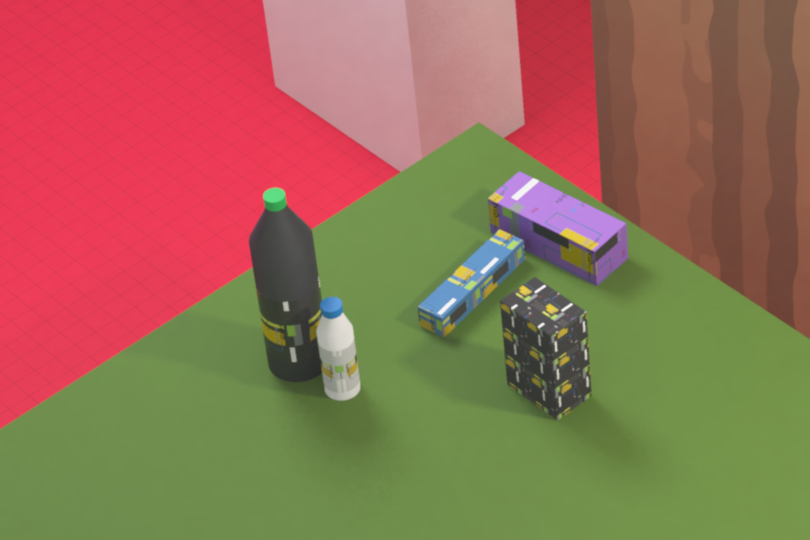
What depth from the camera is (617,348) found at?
4.339 m

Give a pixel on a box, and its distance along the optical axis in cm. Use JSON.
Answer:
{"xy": [546, 348], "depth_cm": 416.3}

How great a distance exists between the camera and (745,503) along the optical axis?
4104 millimetres

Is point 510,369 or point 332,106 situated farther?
point 332,106

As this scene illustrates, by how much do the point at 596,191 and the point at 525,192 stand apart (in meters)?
1.259

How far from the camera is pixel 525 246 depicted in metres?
4.498

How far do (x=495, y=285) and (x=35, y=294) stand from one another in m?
1.455

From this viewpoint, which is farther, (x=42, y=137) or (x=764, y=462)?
(x=42, y=137)

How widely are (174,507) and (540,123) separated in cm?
189.6

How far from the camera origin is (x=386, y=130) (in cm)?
577.9

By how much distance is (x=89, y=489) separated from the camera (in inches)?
166.31

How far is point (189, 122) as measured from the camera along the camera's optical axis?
5984mm

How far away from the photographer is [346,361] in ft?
13.984

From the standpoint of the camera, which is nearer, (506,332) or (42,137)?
(506,332)

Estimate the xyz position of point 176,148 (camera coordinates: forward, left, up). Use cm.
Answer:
(593.0, 43.6, 23.1)

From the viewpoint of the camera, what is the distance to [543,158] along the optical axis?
5819mm

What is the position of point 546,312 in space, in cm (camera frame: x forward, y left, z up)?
(416.9, -19.0, -5.7)

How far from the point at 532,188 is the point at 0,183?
66.76 inches
